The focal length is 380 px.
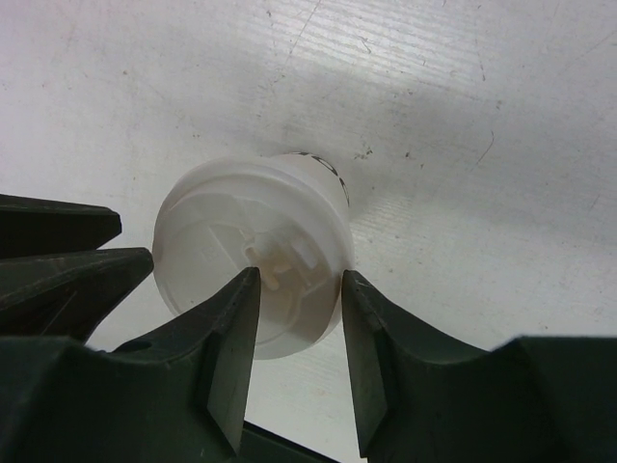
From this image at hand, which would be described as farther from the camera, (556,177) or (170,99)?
(170,99)

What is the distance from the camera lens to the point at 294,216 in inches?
5.39

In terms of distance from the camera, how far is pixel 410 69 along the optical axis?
0.719ft

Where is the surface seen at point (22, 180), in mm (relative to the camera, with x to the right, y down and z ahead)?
(-244, -42, 322)

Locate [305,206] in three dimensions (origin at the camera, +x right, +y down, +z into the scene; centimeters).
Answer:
(0.0, -0.8, 13.8)

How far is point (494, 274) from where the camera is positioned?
0.246 m

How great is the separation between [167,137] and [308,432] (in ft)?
0.900

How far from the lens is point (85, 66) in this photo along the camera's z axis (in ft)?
0.889

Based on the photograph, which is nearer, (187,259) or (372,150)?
(187,259)

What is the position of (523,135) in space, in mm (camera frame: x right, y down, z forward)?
(124, -54, 215)

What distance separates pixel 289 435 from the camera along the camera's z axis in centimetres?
34.3

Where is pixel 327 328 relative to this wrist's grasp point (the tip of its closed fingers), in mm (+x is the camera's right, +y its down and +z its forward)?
(11, 21, 5)

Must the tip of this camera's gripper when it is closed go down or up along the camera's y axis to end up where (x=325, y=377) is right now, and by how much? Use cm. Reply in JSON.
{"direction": "down", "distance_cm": 10.2}

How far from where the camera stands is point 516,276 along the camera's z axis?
9.55 inches

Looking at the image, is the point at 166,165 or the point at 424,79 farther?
the point at 166,165

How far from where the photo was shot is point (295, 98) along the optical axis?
241mm

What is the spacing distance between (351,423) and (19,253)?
284mm

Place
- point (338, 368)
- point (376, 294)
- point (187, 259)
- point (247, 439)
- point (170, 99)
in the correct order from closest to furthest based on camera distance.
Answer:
point (376, 294), point (187, 259), point (170, 99), point (338, 368), point (247, 439)

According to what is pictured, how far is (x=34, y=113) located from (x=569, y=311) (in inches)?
16.27

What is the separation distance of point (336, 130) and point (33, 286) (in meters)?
0.187

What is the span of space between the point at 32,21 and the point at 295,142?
0.212m

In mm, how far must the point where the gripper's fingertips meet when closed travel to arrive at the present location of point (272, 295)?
13

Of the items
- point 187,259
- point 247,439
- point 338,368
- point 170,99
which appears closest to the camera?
point 187,259

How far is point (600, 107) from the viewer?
20.1cm

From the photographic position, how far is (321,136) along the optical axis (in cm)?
24.5

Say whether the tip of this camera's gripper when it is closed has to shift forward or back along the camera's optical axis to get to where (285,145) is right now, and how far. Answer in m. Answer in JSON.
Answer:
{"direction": "forward", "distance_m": 0.104}
